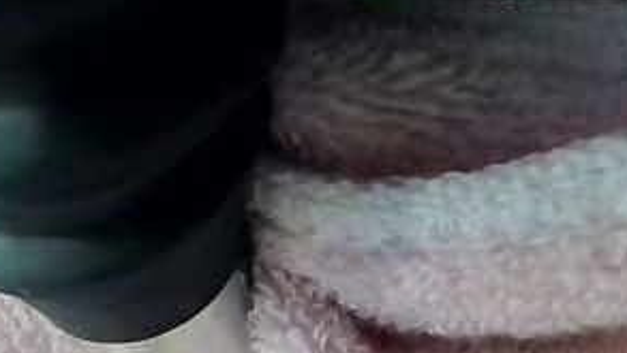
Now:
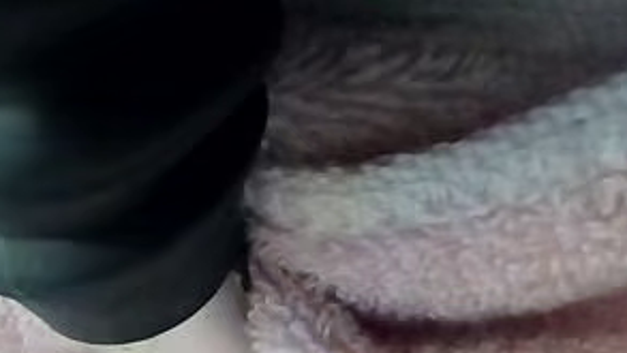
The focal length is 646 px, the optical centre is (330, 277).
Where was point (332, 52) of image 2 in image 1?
moved
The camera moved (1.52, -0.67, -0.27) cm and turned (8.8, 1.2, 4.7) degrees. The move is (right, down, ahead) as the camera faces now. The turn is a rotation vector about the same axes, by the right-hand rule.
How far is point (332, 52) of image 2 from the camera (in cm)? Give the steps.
Match in image 1: it moved, so can't triangulate
Depth ≈ 8.6 cm
